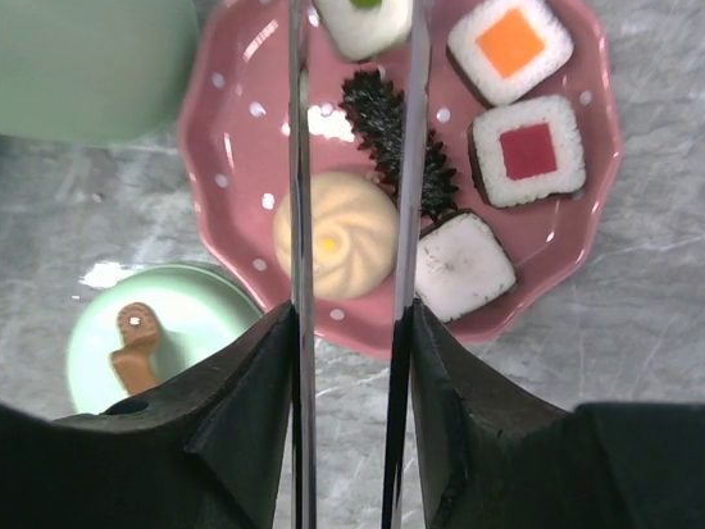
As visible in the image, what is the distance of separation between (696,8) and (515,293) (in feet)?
0.50

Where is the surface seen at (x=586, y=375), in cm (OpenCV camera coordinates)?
(11.8, 5.6, 25.0)

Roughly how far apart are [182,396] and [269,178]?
0.581 feet

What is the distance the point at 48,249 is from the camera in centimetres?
27.9

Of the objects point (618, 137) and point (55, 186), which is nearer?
point (618, 137)

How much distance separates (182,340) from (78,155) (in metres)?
0.11

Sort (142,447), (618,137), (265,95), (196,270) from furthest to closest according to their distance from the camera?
(196,270), (265,95), (618,137), (142,447)

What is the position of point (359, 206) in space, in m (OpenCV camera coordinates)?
(0.003, -0.024, 0.214)

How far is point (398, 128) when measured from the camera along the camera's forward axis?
0.21 metres

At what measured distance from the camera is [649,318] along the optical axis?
24.1 cm

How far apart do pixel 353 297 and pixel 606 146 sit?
0.13 meters

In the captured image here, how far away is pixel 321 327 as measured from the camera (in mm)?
242

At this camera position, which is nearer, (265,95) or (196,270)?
(265,95)

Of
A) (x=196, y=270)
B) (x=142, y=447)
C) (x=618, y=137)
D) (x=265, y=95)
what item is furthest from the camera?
(x=196, y=270)

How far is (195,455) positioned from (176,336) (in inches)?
7.77

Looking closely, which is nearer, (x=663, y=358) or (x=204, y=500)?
(x=204, y=500)

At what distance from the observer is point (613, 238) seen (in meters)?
0.24

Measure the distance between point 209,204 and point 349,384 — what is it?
0.381ft

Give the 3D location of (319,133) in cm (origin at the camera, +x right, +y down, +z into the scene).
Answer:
(-1.5, -6.2, 24.0)

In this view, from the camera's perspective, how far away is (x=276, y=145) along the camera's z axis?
9.60 inches

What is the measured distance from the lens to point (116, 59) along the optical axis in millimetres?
191

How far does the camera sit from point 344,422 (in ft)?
0.89

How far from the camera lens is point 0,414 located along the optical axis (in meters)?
0.04
